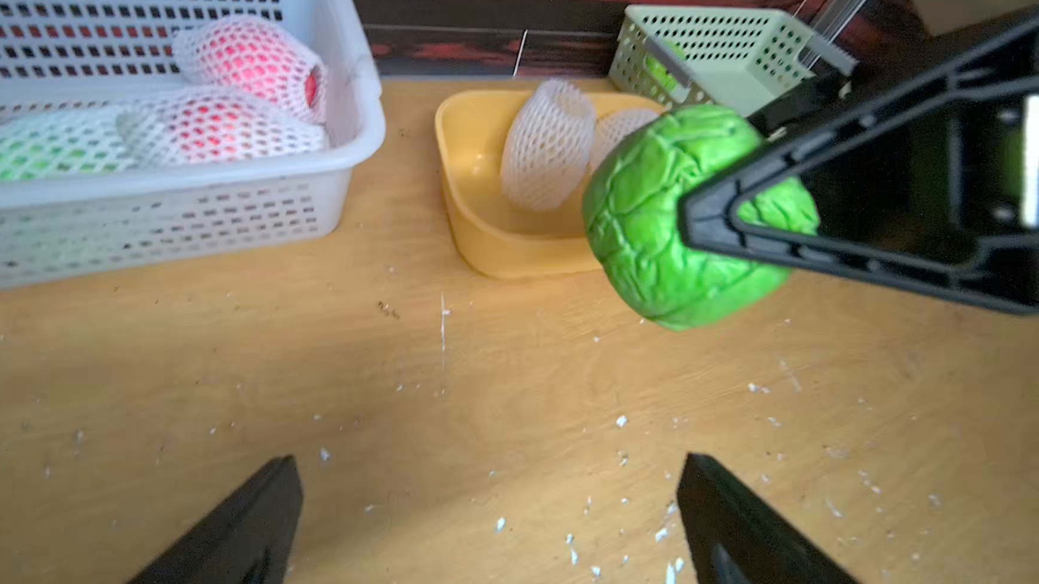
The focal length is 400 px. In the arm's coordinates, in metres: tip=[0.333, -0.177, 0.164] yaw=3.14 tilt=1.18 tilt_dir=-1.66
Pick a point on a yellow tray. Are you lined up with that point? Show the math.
Yellow tray: at (513, 242)
Going straight down, the gripper lands at: (424, 550)
Error right in the image ≈ 0.041 m
Error up in the image ≈ 0.154 m
Image right, in the arm's axes = (cos(yaw), sin(yaw)) = (cos(3.14), sin(3.14)) = (-1.000, 0.002)
Image up, in the arm's axes = (-sin(yaw), cos(yaw)) = (-0.002, -1.000)
Move = error right · image right + error up · image up = 0.041 · (-1.000, 0.002) + 0.154 · (-0.002, -1.000) = (-0.041, -0.154) m
New position = tip + move = (0.333, -0.177) + (-0.041, -0.154) = (0.292, -0.331) m
Length of the move = √((-0.041)² + (-0.154)²) = 0.159 m
Lined up (within 0.02 m)? 0.159 ≥ 0.02, so no
